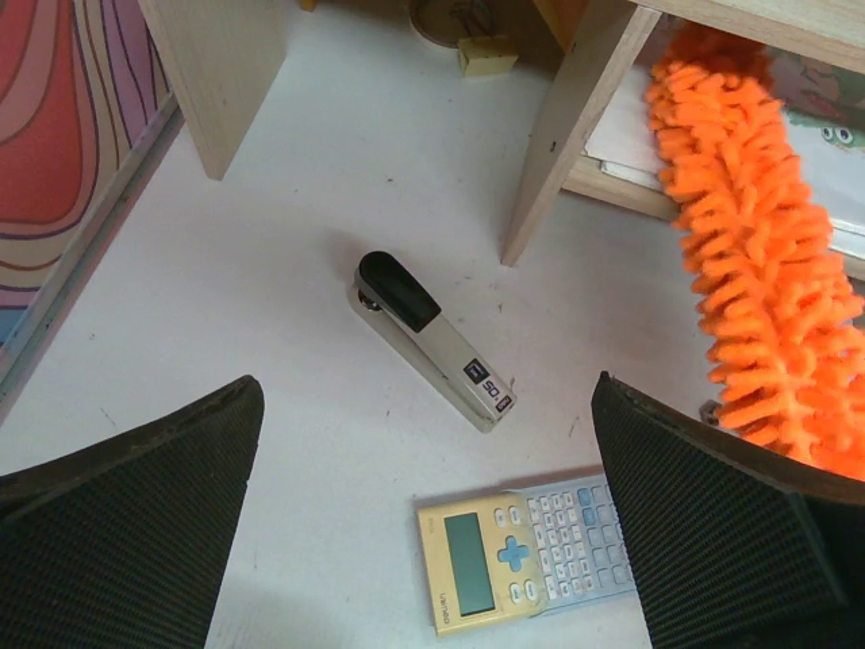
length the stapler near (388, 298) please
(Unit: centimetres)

close to 14 centimetres

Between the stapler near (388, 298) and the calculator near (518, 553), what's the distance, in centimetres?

My estimate is 19 centimetres.

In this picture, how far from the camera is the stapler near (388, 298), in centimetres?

The camera is 36 centimetres from the stapler near (388, 298).

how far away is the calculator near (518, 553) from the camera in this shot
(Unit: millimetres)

About 348 millimetres from the camera.

